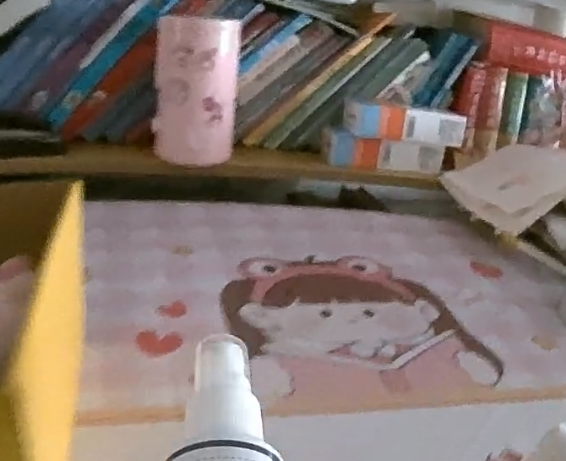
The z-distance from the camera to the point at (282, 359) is 0.41 meters.
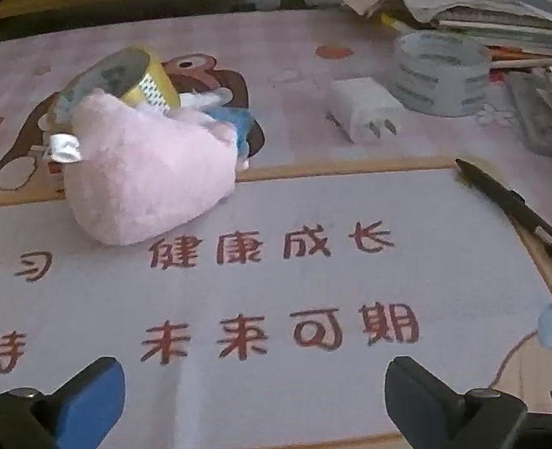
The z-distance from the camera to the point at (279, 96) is 0.44 meters.
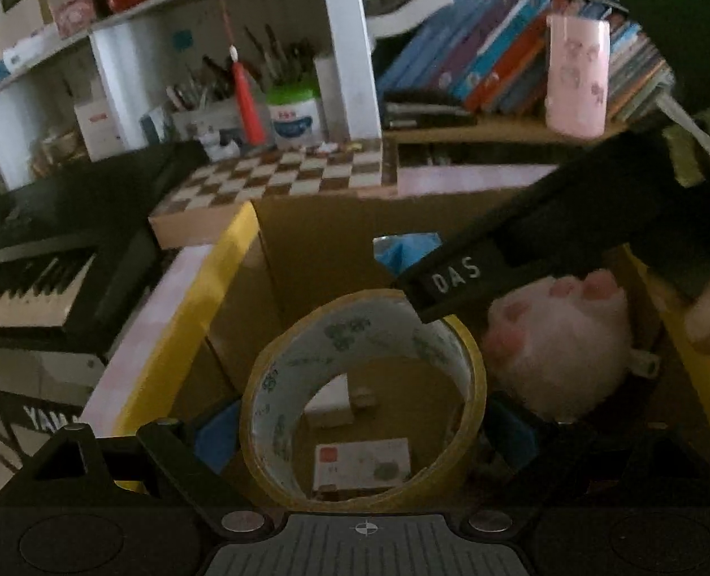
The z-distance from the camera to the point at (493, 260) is 0.11 meters.
